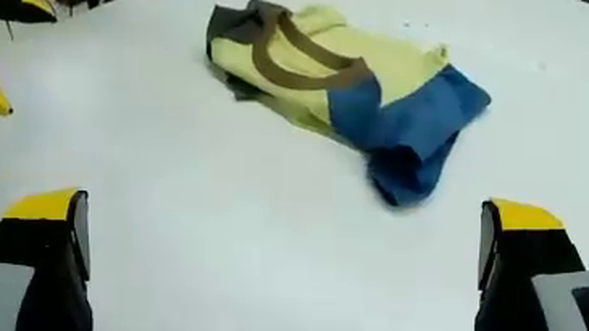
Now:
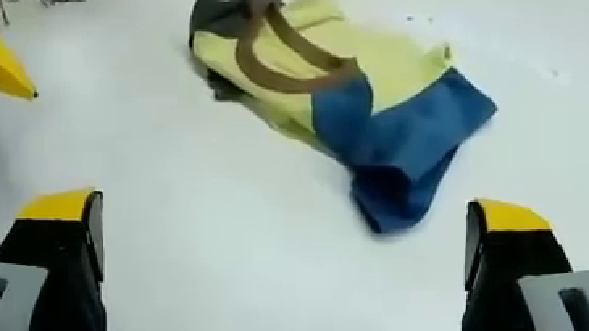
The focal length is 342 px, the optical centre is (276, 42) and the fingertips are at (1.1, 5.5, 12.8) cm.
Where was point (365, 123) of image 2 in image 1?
[376, 114]
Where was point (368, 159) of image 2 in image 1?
[381, 144]
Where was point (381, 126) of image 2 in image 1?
[390, 116]
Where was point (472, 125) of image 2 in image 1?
[470, 113]
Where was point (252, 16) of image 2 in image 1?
[265, 24]
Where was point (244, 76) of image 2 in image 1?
[262, 77]
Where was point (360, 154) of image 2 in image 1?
[373, 141]
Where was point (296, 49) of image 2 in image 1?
[307, 52]
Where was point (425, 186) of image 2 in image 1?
[431, 166]
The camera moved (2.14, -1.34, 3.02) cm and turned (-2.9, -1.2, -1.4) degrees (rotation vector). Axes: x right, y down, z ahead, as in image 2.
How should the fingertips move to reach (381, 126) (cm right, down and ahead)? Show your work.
Same point in image 1: (390, 116)
Lens distortion: small
Corrected for the turn = (390, 116) rotated by (2.9, 1.2, 1.4) degrees = (395, 101)
Disparity in y = 101 − 126 = -25 px
Pixels from centre = 101 − 42 = 59 px
Depth = (focal length × move down − pixels from centre × move ahead) / disparity = (342 × (-1.34) − 59 × 3.02) / (-25) = (-458.28 − 178.18) / (-25) = -636.46 / (-25) = 25.5 cm
Right of the camera ≈ 8.2 cm
Down from the camera ≈ 6.6 cm
From the fingertips = (right, down, depth) − fingertips = (8.2, 6.6, 25.5) − (1.1, 5.5, 12.8) = (7.1, 1.1, 12.7) cm
Would the fingertips close on that exact spot? no
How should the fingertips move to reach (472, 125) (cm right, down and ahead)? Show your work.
Same point in image 1: (470, 113)
Lens distortion: large, but it has little effect on this depth
Corrected for the turn = (470, 113) rotated by (2.9, 1.2, 1.4) degrees = (476, 101)
Disparity in y = 101 − 125 = -24 px
Pixels from centre = 101 − 42 = 59 px
Depth = (focal length × move down − pixels from centre × move ahead) / disparity = (342 × (-1.34) − 59 × 3.02) / (-24) = (-458.28 − 178.18) / (-24) = -636.46 / (-24) = 26.5 cm
Right of the camera ≈ 17.5 cm
Down from the camera ≈ 7.4 cm
From the fingertips = (right, down, depth) − fingertips = (17.5, 7.4, 26.5) − (1.1, 5.5, 12.8) = (16.4, 1.9, 13.7) cm
Would the fingertips close on that exact spot? no
